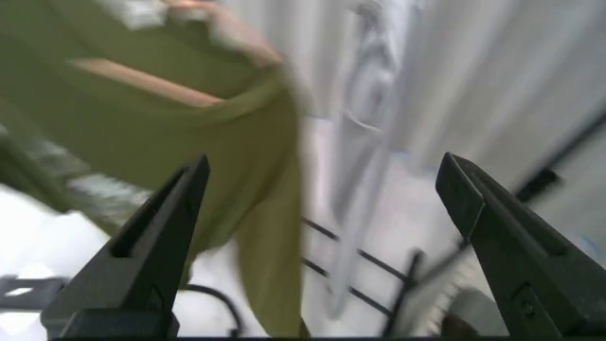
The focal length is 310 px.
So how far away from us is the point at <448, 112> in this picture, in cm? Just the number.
112.1
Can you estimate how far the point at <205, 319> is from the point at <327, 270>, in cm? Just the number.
44.4
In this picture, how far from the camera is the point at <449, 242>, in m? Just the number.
1.224
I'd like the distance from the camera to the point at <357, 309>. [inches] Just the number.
41.5
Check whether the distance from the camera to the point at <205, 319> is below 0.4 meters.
nope
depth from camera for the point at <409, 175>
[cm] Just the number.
141.7
